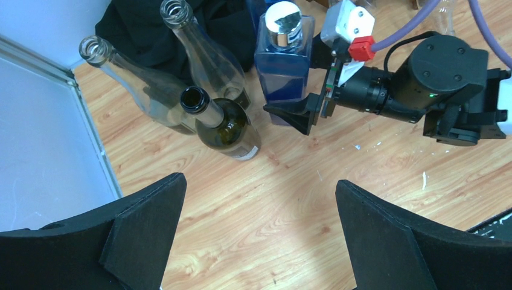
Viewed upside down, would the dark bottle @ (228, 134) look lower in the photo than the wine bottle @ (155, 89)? no
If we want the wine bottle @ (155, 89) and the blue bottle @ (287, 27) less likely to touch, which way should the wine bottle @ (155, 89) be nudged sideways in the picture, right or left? left
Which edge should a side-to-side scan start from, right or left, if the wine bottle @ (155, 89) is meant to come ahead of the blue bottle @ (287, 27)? left
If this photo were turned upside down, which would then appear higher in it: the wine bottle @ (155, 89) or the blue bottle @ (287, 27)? the wine bottle
